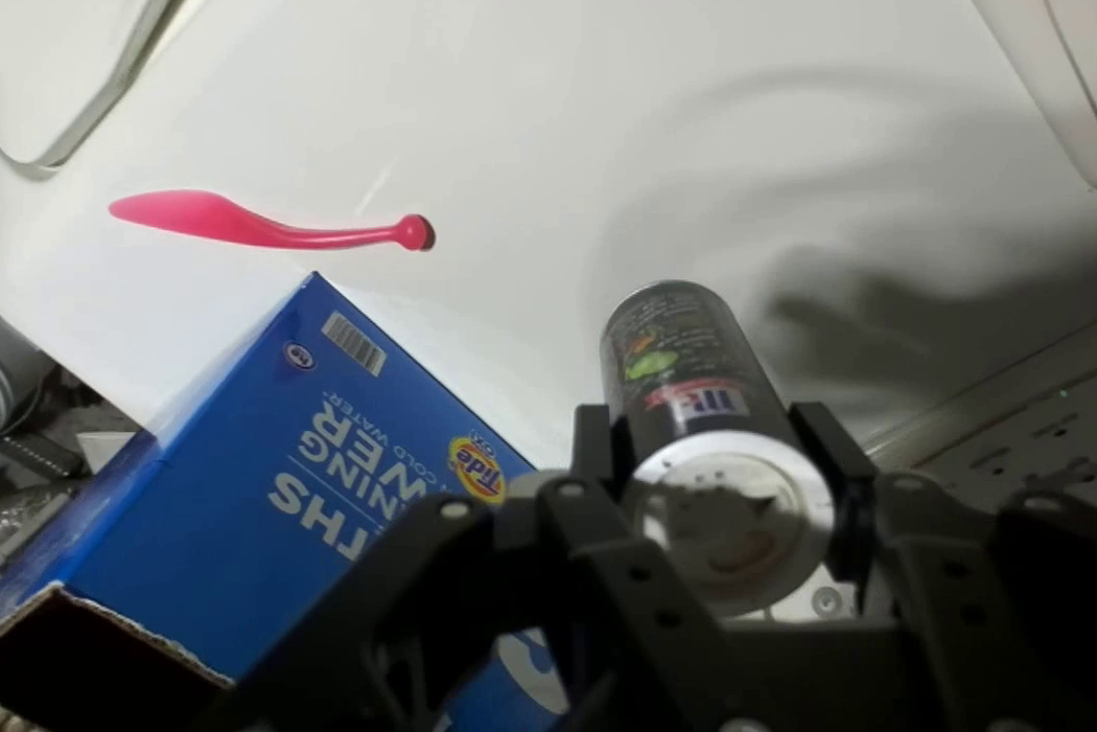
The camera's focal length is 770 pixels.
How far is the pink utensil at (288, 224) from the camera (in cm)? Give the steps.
True size: about 19.4 cm
Edges: (110, 205), (434, 241)
Size in pixels = sqrt((434 - 110)^2 + (241 - 205)^2) = 326 px
Distance = focal length * true size / size in pixels = 770 * 19.4 / 326 = 45.8 cm
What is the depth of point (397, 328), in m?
0.465
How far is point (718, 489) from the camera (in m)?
0.143
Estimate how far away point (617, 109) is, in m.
0.389
